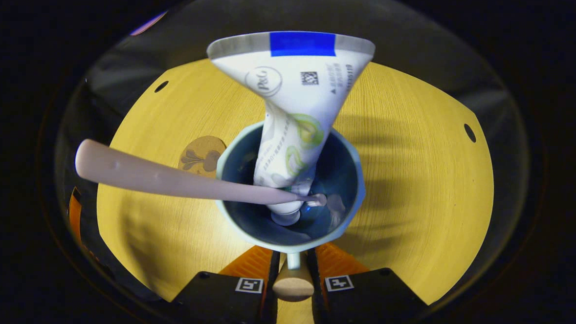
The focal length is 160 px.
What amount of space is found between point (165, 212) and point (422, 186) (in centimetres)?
38.7

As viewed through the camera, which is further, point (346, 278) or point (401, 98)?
point (401, 98)

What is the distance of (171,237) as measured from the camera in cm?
16.2

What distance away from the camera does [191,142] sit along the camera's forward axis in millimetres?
216

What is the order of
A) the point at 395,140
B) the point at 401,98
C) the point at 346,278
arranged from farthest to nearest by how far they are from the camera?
the point at 401,98
the point at 395,140
the point at 346,278

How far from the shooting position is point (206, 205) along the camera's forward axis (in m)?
0.178

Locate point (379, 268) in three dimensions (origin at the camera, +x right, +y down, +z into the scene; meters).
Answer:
(0.114, 0.149, 0.127)

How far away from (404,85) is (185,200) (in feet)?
1.572

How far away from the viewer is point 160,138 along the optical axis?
23.2cm

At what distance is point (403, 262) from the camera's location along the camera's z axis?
12.2 cm

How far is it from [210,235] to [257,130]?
17.0 centimetres

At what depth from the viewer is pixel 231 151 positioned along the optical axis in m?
0.077

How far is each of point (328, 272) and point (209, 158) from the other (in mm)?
205

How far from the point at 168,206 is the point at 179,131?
14.9 centimetres

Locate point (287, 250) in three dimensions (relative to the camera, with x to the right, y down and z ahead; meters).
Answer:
(-0.001, 0.046, 0.061)

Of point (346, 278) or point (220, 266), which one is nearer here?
point (346, 278)

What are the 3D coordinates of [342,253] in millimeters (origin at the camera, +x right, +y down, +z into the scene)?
(39, 75, 91)

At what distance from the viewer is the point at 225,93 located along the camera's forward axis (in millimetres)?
253

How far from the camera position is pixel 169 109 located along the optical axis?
0.261 m

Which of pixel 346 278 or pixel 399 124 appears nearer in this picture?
pixel 346 278

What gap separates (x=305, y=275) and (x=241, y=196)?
6.1 centimetres

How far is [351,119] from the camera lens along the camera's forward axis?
0.675ft

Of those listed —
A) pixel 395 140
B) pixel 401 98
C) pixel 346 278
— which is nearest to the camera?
pixel 346 278
